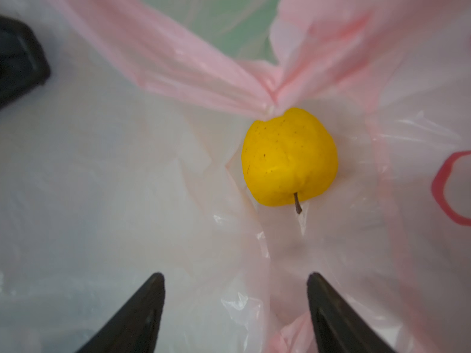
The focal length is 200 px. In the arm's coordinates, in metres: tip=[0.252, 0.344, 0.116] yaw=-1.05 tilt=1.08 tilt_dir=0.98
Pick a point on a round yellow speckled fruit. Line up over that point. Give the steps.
Round yellow speckled fruit: at (289, 160)
Spot straight below the gripper: (309, 277)
Error right in the image ≈ 0.023 m, after correcting for the viewing angle (in raw pixels, the point is left of the landing spot)
Error up in the image ≈ 0.068 m
Image right, in the arm's axes = (cos(yaw), sin(yaw)) = (cos(-1.05), sin(-1.05)) = (0.498, -0.867)
Image up, in the arm's axes = (-sin(yaw), cos(yaw)) = (0.867, 0.498)
Move = error right · image right + error up · image up = 0.023 · (0.498, -0.867) + 0.068 · (0.867, 0.498) = (0.070, 0.014) m
Target = tip + move = (0.252, 0.344) + (0.070, 0.014) = (0.322, 0.358) m
Distance to move = √(0.070² + 0.014²) = 0.071 m
Lined up before moving (within 0.02 m)? 0.071 ≥ 0.02, so no
